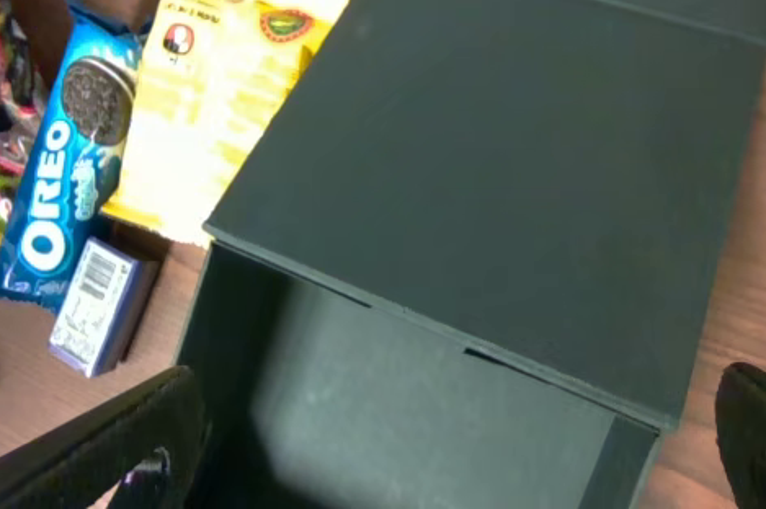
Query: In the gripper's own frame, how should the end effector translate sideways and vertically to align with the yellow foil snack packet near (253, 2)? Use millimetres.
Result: To center the yellow foil snack packet near (253, 2) on the tool axis, the gripper moves 106 mm left and 57 mm up.
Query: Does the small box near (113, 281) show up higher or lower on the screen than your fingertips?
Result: In the picture, the small box near (113, 281) appears higher than the fingertips.
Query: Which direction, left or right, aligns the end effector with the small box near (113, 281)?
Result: Easy: left.
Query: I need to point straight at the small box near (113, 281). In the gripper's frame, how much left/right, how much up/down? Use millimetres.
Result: To center the small box near (113, 281) on the tool axis, the gripper moves 198 mm left and 93 mm down.
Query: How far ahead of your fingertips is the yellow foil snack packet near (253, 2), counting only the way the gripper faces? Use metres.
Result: Approx. 0.230 m.
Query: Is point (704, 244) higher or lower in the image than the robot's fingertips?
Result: In the image, point (704, 244) appears higher than the robot's fingertips.
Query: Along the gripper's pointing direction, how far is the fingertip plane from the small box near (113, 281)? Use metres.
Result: Looks like 0.189 m.
